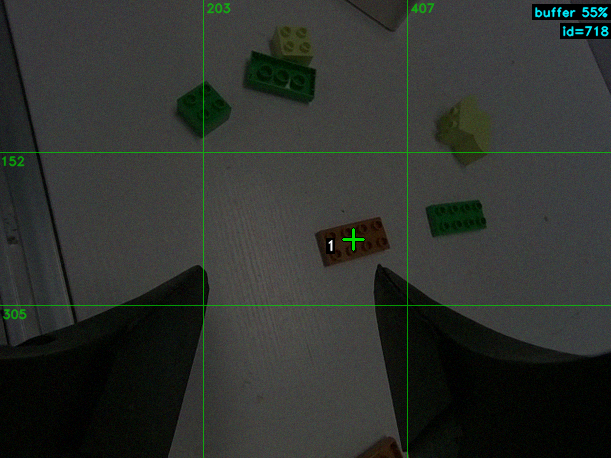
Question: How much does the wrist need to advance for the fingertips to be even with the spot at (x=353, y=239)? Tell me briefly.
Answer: 12.8 centimetres from the fingertips.

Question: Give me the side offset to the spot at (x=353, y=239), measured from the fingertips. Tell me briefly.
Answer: Looks like 4.8 centimetres to the right.

